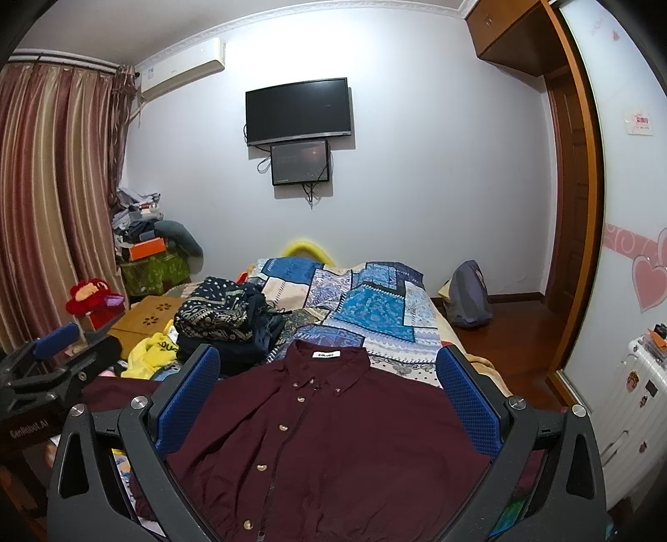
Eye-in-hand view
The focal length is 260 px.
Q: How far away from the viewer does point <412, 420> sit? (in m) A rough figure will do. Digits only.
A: 0.37
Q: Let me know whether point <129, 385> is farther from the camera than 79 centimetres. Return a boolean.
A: False
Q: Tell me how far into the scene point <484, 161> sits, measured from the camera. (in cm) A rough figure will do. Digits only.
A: 144
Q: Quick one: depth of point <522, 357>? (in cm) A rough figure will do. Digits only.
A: 113
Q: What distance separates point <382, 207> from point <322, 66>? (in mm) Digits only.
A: 1104
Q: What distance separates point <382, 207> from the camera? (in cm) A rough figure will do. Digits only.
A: 164
